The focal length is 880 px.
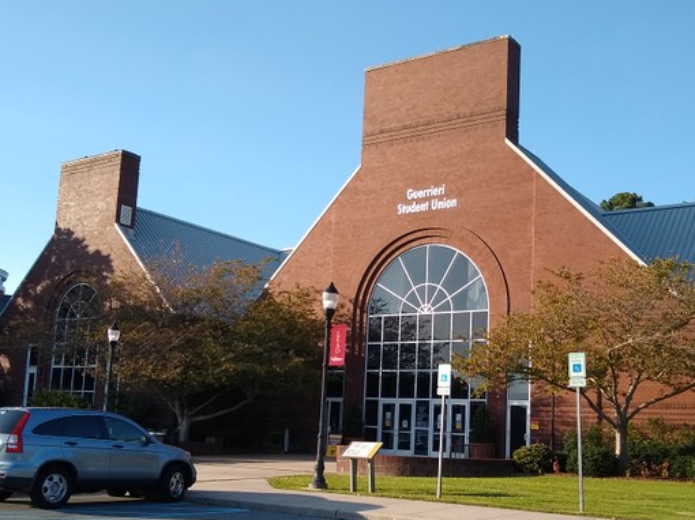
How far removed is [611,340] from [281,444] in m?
16.7

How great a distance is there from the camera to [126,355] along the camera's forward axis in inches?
1337

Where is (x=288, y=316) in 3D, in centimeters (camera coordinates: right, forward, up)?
(-240, 3574, -231)

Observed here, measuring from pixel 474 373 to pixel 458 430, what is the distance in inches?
274

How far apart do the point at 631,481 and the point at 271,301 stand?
1753 cm

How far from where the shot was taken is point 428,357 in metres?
34.5

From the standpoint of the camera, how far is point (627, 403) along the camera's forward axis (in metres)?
25.4

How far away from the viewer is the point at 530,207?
32866 mm

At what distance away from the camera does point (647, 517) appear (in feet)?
46.3

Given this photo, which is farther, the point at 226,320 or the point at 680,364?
the point at 226,320

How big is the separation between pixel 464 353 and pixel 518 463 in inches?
270

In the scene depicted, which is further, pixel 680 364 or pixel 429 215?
pixel 429 215

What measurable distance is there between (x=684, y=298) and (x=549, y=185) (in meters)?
9.08

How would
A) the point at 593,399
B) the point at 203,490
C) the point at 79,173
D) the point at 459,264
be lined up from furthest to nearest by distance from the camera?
the point at 79,173
the point at 459,264
the point at 593,399
the point at 203,490

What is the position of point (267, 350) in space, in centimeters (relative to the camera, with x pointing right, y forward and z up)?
(-308, 3404, -352)

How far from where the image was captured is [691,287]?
2469 centimetres

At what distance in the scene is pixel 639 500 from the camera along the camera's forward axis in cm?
1754

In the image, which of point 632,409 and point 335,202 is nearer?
point 632,409

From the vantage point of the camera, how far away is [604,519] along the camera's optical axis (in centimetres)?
1414

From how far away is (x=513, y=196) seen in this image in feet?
110

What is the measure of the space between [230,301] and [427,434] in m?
9.66

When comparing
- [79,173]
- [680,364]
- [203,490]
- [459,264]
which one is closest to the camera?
[203,490]

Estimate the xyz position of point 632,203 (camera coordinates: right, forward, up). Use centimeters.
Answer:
(2344, 7120, 465)
